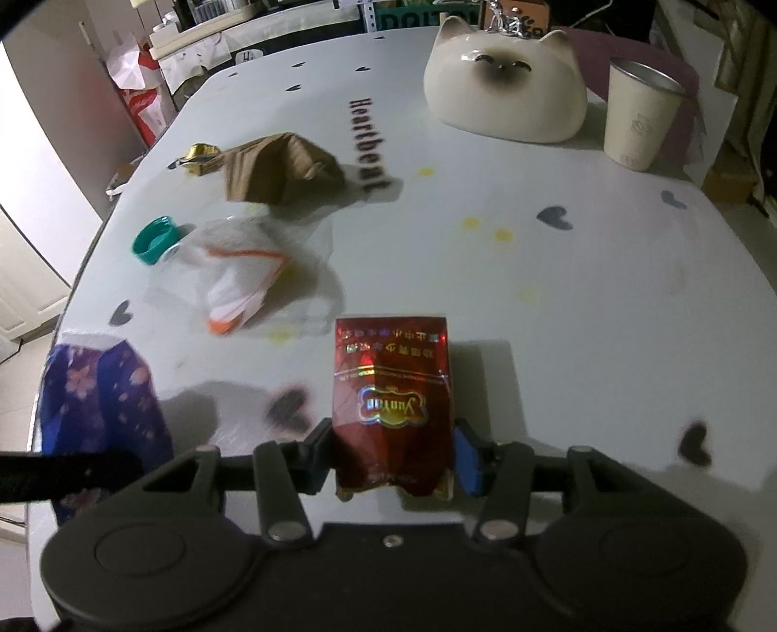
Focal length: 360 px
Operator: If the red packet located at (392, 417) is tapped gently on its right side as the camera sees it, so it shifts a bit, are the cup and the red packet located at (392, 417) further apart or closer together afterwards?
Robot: further apart
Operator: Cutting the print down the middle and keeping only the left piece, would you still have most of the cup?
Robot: no
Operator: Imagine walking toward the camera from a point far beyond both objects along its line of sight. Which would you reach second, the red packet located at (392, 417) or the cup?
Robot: the red packet
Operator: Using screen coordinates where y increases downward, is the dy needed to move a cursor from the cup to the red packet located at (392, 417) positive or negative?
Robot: positive
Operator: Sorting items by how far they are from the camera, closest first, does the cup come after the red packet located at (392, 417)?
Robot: yes
